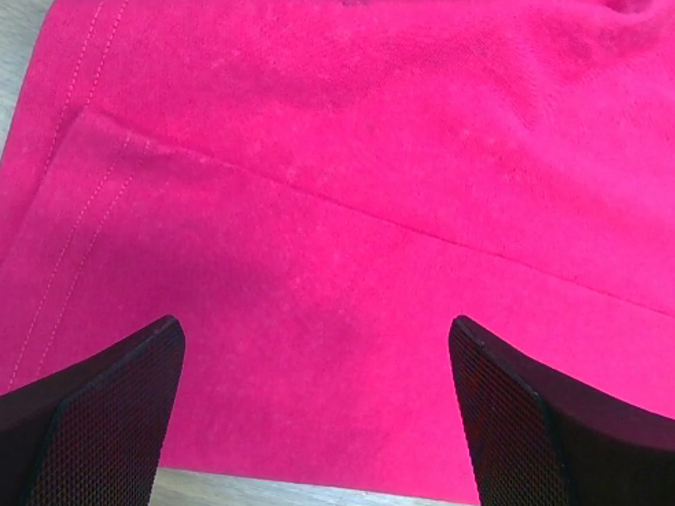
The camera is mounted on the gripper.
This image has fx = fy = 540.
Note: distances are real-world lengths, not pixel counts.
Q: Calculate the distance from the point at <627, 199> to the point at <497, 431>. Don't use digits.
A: twenty-one centimetres
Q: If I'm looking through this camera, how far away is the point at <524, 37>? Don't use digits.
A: twenty-three centimetres
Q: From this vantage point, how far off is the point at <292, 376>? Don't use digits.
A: twenty-two centimetres
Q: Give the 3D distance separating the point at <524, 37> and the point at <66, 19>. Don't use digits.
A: eighteen centimetres
